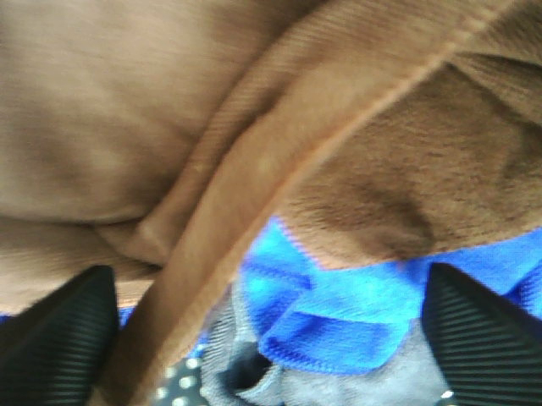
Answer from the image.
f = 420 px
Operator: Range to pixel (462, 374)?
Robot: Around 3.4 in
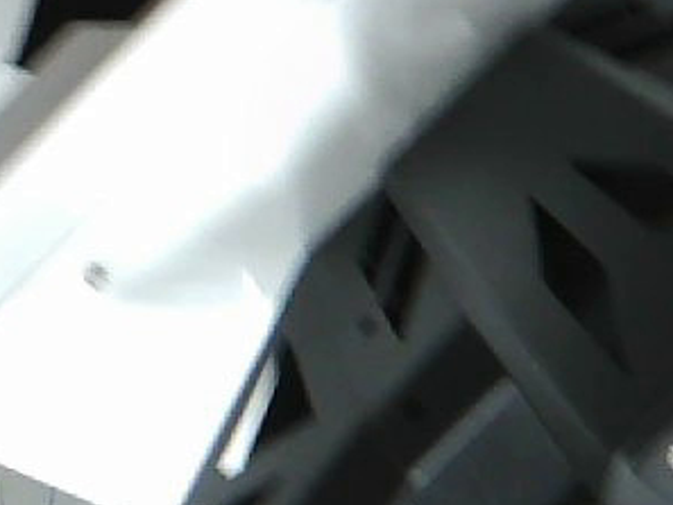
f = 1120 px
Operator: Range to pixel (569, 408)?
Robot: Around 10.9 in
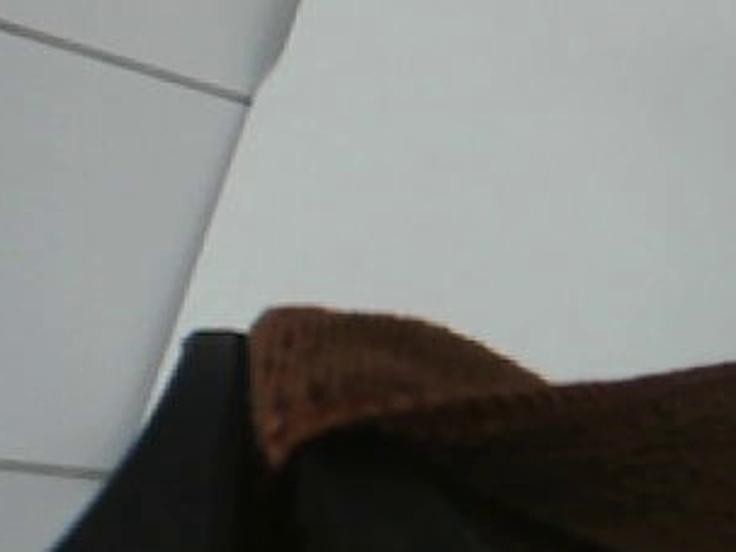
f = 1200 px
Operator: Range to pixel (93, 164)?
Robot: Around 39.1 in
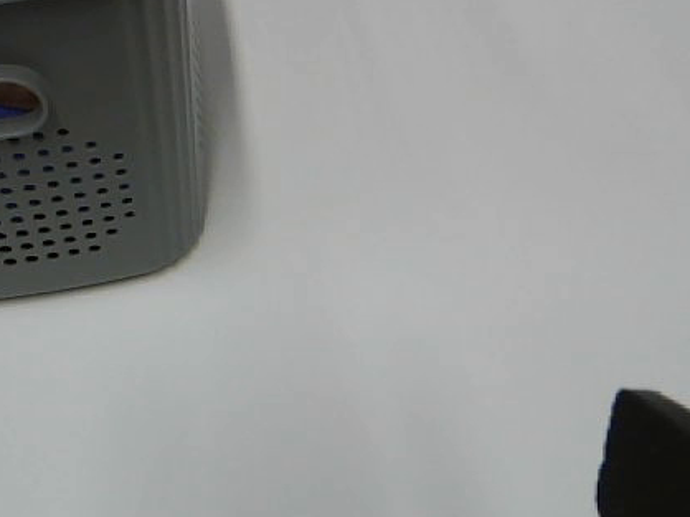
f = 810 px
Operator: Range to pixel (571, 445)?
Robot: Around 15.4 in
